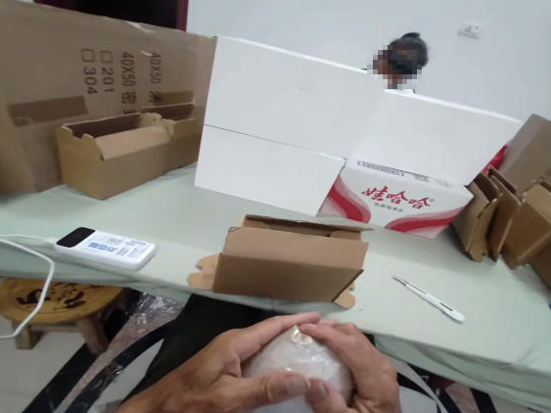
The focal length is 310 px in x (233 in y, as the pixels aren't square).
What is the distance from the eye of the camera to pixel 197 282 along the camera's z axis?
21.13 inches

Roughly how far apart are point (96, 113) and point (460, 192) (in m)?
0.883

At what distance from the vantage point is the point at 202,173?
80.0cm

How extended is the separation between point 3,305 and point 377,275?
82.6 cm

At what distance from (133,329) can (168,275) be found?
0.416 metres

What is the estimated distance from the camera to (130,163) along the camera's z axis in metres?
0.704

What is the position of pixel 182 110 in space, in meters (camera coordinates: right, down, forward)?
(-0.265, -0.363, 0.901)

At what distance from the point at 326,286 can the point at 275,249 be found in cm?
13.9

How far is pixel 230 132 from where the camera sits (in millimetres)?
697

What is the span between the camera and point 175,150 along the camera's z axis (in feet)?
2.787

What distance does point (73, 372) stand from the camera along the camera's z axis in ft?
2.627

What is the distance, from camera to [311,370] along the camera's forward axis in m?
0.225

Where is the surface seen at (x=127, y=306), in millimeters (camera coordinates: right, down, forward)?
(-454, 409, 958)

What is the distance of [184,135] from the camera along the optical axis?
843 millimetres

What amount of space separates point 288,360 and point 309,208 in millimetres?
600

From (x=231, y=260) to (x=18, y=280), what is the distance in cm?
66.4

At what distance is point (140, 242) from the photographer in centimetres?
57.2

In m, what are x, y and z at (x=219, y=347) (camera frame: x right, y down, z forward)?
(-0.042, 0.141, 0.230)
